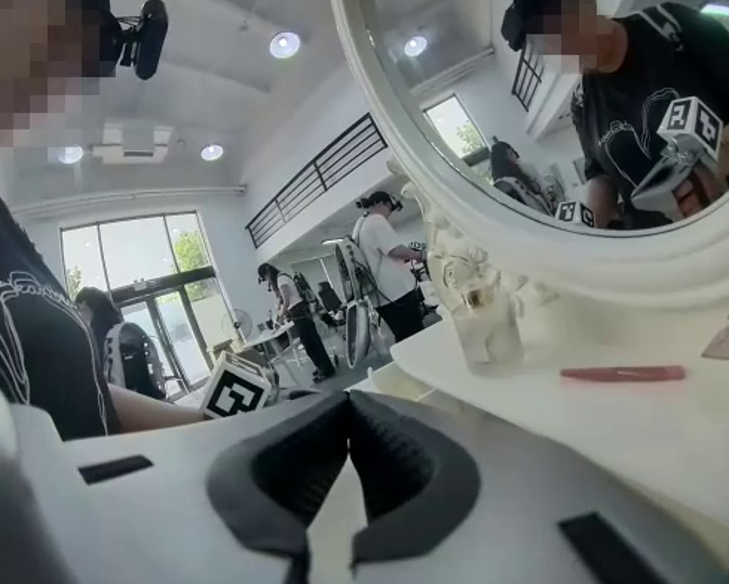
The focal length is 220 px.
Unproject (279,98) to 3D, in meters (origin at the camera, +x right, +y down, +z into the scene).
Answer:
(-1.767, -4.137, 3.666)

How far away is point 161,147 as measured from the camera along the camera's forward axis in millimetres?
2950

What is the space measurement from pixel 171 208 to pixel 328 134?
413.6 centimetres

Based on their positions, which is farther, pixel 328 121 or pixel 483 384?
pixel 328 121

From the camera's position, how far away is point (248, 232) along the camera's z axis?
18.431 feet

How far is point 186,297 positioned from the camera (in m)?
4.260

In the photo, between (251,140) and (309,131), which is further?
(251,140)

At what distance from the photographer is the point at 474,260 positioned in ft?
0.981

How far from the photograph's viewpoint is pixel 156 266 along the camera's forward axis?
3831mm

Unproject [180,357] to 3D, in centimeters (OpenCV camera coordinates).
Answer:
(-395.6, 146.9, 391.1)

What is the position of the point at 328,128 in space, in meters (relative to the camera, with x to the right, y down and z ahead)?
(-0.660, -3.171, 3.713)

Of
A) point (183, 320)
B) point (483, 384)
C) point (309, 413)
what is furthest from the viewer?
point (183, 320)

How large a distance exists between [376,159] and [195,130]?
13.190ft

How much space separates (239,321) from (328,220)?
10.431 ft

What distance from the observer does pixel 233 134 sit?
4.042m

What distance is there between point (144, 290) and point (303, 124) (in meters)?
4.927

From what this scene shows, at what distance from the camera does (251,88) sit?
3.167 m

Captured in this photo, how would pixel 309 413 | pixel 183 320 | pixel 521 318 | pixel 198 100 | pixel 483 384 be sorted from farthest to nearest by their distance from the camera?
1. pixel 183 320
2. pixel 198 100
3. pixel 521 318
4. pixel 483 384
5. pixel 309 413

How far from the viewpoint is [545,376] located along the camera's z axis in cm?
17.5

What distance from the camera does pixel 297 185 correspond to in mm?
4462

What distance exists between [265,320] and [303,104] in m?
5.125

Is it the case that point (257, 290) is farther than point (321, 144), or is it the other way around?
point (257, 290)

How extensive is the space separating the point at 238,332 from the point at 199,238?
258.9 centimetres
